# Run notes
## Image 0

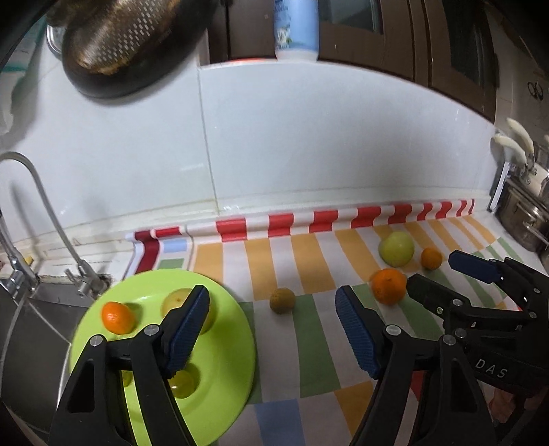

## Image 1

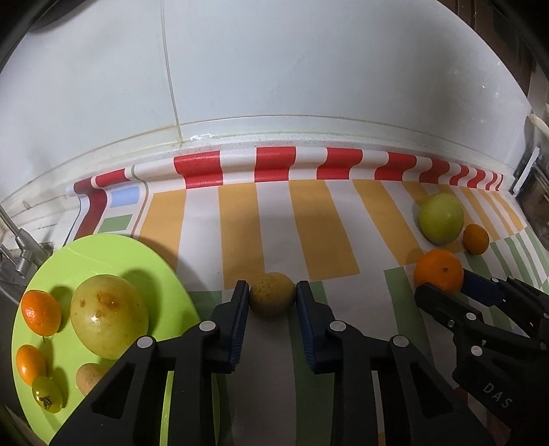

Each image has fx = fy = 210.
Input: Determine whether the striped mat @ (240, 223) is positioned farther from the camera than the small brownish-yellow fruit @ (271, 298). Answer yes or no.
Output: yes
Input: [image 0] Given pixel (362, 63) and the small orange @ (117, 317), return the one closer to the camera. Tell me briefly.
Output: The small orange @ (117, 317) is closest.
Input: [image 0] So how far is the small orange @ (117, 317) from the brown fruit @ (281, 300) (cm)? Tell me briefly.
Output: Just about 17.7 cm.
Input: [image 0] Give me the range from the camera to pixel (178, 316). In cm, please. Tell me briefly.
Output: The camera is 8.2 cm from pixel (178, 316).
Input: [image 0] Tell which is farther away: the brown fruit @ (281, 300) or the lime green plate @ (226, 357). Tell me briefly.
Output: The brown fruit is the farther one.
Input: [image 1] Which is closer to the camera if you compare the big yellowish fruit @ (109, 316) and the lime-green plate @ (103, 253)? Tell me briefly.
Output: The big yellowish fruit is the nearer one.
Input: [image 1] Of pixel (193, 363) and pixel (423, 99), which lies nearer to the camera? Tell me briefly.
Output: Pixel (193, 363) is nearer.
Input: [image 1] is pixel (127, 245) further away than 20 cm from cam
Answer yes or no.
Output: no
